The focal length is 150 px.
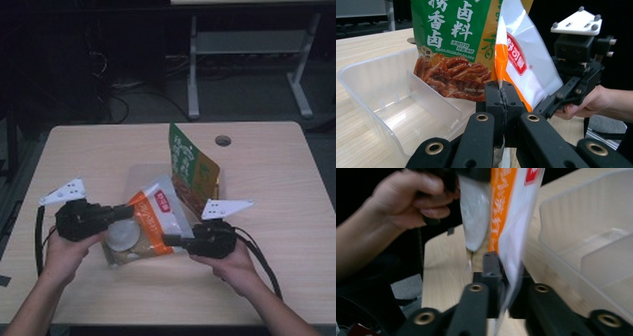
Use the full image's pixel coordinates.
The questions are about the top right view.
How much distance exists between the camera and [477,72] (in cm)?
26.6

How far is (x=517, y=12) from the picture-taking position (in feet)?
0.482

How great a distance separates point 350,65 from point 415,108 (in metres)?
0.117

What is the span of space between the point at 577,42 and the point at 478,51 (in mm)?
138

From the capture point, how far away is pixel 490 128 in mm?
64

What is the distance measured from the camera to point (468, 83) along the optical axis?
0.927 feet

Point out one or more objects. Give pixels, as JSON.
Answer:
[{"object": "clear plastic container", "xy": [374, 87]}]

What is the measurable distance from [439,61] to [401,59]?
0.063 m

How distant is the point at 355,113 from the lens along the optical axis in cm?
23.8

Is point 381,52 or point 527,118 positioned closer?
point 527,118

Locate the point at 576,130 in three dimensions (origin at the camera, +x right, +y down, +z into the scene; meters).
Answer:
(0.207, 0.105, 0.343)

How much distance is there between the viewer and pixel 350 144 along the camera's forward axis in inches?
8.01

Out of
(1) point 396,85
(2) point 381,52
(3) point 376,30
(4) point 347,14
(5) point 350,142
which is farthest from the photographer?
(3) point 376,30

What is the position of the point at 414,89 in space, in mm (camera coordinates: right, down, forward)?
(-128, 9, 275)

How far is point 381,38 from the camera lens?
42.3 centimetres

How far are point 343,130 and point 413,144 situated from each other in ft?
0.317

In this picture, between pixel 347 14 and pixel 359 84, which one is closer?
pixel 359 84

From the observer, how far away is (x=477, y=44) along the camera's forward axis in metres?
0.232
